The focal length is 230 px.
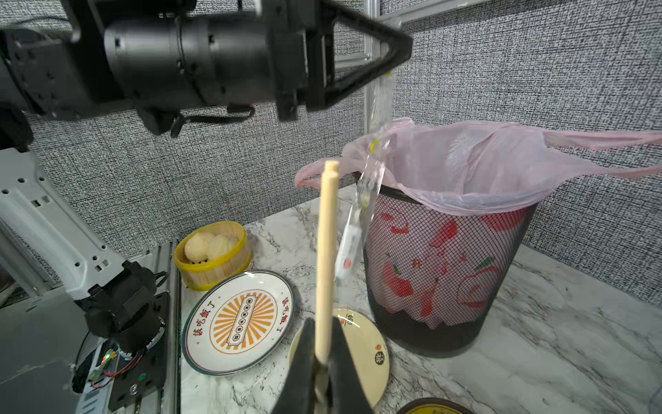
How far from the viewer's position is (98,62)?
15.3cm

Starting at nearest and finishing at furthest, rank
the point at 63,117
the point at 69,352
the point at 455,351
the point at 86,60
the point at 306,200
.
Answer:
the point at 86,60 → the point at 63,117 → the point at 455,351 → the point at 69,352 → the point at 306,200

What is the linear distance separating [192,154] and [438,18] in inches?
29.45

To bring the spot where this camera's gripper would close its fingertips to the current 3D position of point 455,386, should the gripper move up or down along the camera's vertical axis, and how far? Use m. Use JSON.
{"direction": "down", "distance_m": 0.191}

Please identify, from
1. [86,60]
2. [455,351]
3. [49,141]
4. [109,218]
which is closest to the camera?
[86,60]

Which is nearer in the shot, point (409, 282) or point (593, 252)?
point (409, 282)

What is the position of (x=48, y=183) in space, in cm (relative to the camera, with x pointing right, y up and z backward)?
(-37.9, 2.2, -31.9)

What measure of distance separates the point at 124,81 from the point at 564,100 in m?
0.646

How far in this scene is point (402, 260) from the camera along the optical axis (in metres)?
0.289

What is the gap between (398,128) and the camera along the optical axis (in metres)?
0.382

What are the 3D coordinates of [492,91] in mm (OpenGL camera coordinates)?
(391, 235, -532)

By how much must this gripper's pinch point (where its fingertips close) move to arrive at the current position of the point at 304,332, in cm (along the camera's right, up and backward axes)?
(-0.7, 0.7, 1.2)

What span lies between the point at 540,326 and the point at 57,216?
0.740 m

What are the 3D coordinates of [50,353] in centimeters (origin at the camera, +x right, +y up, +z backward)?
(-50.9, -26.7, -43.3)

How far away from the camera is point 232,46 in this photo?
5.69 inches

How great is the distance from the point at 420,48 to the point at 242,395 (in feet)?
2.807

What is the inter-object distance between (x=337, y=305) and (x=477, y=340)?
0.235m

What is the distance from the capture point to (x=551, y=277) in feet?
1.478

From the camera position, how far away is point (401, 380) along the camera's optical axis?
0.336 m

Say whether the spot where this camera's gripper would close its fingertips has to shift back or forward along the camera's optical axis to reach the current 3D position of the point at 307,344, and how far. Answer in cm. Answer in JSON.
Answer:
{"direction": "back", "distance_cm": 1.8}

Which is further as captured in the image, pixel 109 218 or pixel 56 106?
pixel 109 218

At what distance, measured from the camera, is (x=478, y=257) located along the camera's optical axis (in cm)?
26.1

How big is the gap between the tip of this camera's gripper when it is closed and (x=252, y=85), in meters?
0.144

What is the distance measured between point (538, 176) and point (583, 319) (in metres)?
0.337

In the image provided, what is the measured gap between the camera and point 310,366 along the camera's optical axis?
69mm

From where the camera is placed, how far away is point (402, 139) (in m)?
0.373

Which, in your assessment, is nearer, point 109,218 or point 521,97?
point 521,97
